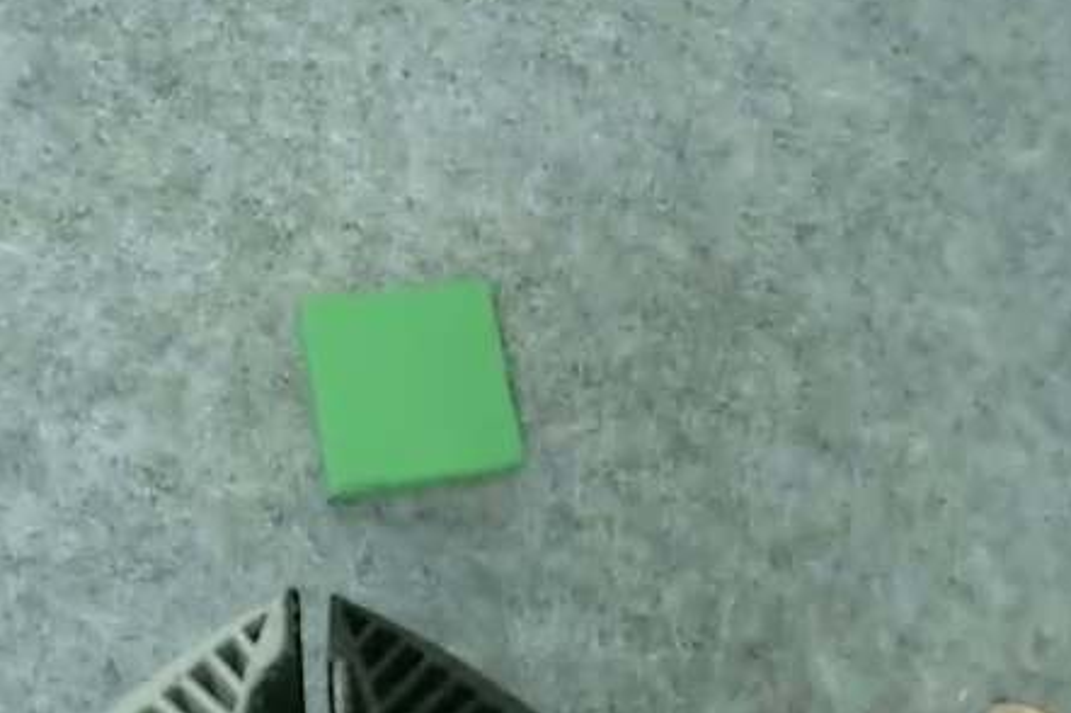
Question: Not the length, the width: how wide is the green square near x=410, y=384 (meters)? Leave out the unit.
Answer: 0.032

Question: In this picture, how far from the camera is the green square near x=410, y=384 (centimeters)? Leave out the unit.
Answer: 17.3

